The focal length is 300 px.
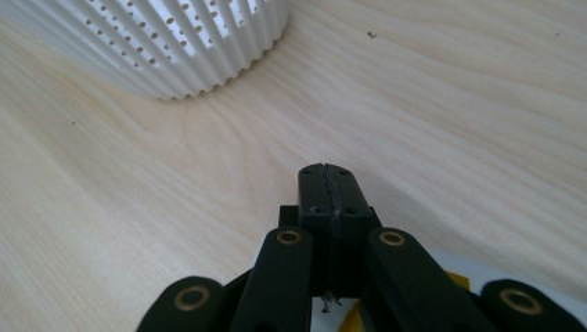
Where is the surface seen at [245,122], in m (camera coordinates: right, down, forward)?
(-0.023, -0.021, 0.148)

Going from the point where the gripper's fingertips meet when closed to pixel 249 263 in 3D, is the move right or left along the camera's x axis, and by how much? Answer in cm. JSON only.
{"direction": "left", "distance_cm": 2.7}

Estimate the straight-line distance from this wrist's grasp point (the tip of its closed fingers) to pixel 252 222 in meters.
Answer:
0.040

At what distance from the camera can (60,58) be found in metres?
0.173

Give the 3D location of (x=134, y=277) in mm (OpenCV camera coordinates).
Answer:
(-71, 50, 134)

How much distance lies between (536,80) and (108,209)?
21.0 cm

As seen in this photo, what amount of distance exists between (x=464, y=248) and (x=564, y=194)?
4.7 centimetres

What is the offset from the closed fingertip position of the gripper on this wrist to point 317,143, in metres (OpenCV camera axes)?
(0.003, -0.017, 0.029)

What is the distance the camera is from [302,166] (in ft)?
0.456

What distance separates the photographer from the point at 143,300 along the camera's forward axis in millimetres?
131

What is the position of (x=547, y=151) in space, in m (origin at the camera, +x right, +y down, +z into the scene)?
(0.109, -0.006, 0.128)

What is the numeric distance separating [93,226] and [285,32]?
13.7 cm

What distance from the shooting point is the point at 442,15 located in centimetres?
15.2

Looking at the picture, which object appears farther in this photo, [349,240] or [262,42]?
[262,42]

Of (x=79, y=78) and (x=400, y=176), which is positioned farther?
(x=79, y=78)

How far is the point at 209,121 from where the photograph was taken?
15.1 cm

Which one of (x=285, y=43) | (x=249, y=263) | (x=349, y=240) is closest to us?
(x=349, y=240)

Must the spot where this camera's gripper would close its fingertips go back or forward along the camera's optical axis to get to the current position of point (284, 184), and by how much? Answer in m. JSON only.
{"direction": "forward", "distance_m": 0.025}

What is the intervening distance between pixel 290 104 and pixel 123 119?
8.8 centimetres

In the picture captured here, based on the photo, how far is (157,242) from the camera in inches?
5.40

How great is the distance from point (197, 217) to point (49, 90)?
0.389 ft

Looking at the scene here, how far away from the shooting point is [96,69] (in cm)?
12.9

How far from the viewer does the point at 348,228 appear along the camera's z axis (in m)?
0.074

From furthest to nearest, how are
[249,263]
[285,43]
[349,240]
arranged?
[285,43], [249,263], [349,240]

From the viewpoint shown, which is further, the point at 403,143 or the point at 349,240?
the point at 403,143

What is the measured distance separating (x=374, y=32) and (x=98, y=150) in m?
0.154

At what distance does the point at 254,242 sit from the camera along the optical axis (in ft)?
0.433
